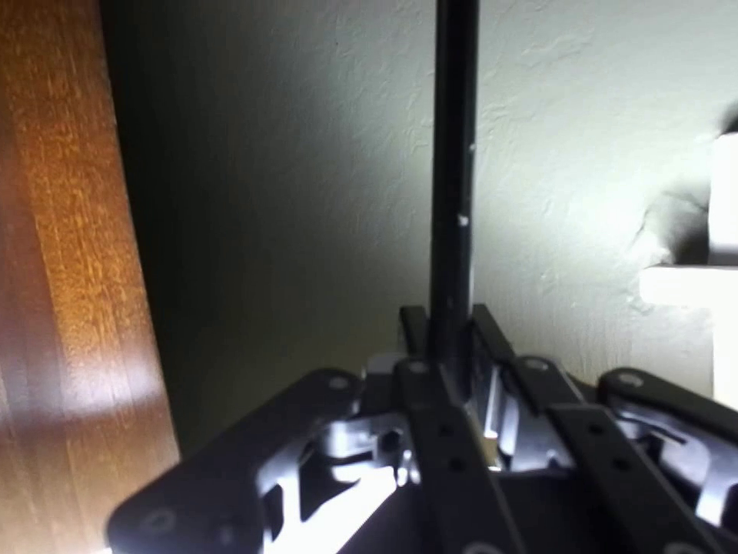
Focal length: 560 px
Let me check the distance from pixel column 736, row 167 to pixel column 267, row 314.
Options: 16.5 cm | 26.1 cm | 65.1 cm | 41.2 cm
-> 41.2 cm
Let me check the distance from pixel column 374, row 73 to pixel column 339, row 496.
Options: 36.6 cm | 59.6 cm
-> 36.6 cm
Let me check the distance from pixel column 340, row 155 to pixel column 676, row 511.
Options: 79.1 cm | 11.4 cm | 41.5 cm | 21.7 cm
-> 41.5 cm
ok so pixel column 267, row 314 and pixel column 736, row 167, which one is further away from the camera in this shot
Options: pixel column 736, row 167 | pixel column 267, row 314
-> pixel column 267, row 314
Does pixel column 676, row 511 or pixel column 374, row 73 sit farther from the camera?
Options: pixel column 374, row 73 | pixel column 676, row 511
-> pixel column 374, row 73
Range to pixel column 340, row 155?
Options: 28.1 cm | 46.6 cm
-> 46.6 cm
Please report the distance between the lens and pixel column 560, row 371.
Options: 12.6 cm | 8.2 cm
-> 12.6 cm
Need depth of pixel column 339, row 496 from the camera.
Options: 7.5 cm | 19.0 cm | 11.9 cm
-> 11.9 cm
